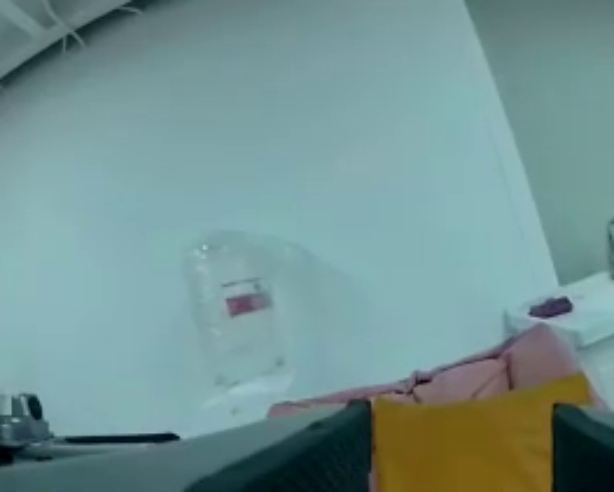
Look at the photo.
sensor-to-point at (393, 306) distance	130 cm
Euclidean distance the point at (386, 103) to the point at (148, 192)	110 cm
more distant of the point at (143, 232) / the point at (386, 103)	The point at (143, 232)
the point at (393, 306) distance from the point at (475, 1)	164 cm
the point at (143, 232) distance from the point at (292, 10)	119 cm
